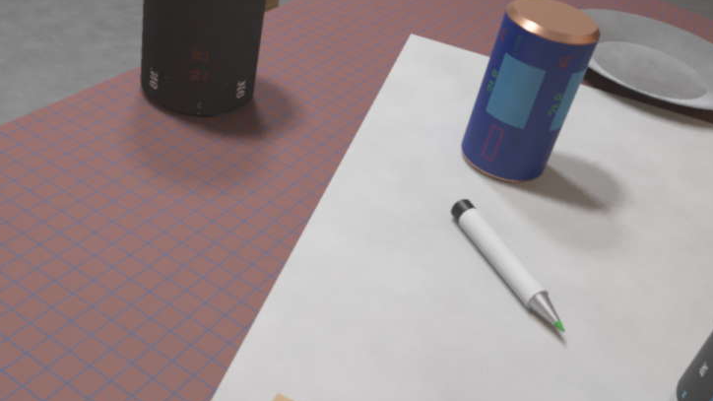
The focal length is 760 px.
Q: What's the as-the-crow-flies distance from the can located at (528, 88) to the marker located at (505, 261)?
A: 125 mm
Q: Check whether the distance from the camera to the marker located at (505, 261) is below 200 mm.
A: no
Q: Guess how far the point at (136, 25) is from the lens.
A: 2260 mm
Q: How far from the camera would you say the point at (555, 133) is?
A: 548 mm
Q: Report the point-to-point distance between the point at (170, 57) and the plate located at (669, 63).
A: 541 mm
Q: How far into the scene is the can located at (528, 88), counting from the camera?
A: 516 mm
